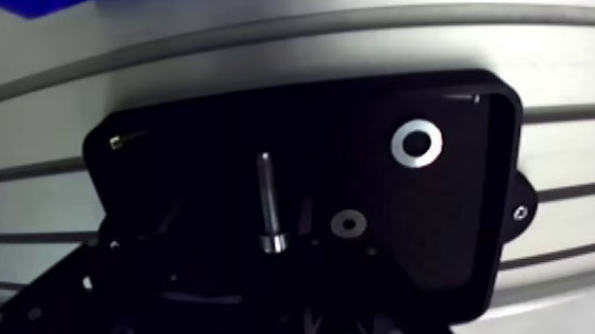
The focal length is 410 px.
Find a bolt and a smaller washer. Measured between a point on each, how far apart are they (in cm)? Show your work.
Bolt: at (521, 210), depth ≈ 19.2 cm
Smaller washer: at (344, 229), depth ≈ 20.2 cm
Difference across the image ≈ 9.3 cm
Depth difference = 20.2 − 19.2 = 1.0 cm
Straight-line distance = √(difference across the image² + depth difference²) = √(9.3² + 1.0²) = 9.4 cm
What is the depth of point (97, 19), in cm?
15.4
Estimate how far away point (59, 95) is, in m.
0.173
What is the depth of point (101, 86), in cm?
17.1
